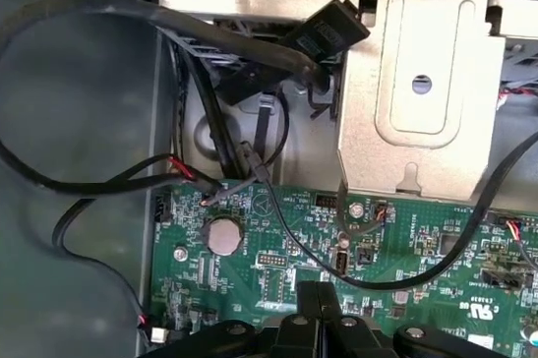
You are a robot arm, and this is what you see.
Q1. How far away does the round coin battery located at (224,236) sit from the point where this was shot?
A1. It's 21.3 cm away.

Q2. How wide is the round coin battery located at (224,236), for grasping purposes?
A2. The round coin battery located at (224,236): about 2.2 cm.

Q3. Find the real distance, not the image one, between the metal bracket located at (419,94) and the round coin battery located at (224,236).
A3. I get 13.0 cm.

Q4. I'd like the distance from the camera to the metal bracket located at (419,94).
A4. Somewhere near 12.3 cm.

